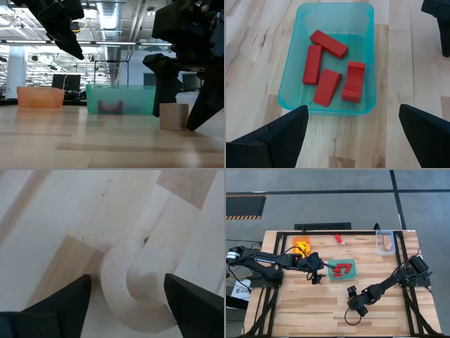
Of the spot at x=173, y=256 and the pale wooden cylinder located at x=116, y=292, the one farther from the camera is the spot at x=173, y=256.
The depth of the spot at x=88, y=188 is 5in.
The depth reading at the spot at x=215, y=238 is 5in.
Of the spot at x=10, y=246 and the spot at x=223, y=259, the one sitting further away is the spot at x=223, y=259.
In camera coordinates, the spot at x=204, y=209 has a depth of 5in.
